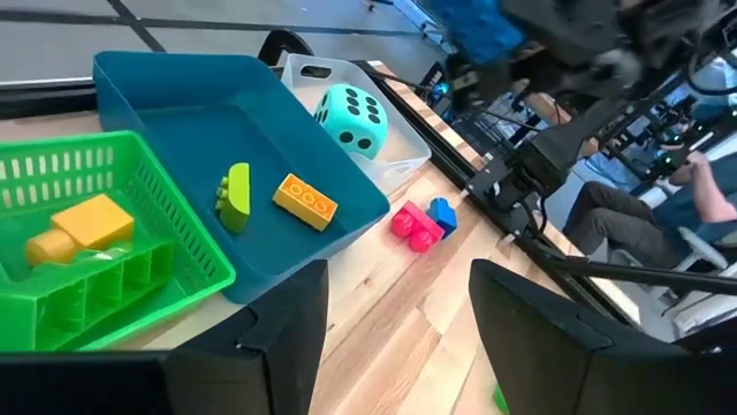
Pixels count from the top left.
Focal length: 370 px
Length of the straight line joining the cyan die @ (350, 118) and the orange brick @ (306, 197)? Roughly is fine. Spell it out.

eleven centimetres

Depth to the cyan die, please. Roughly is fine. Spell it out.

forty-four centimetres

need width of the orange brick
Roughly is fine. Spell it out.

four centimetres

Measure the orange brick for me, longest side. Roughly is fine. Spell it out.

seven centimetres

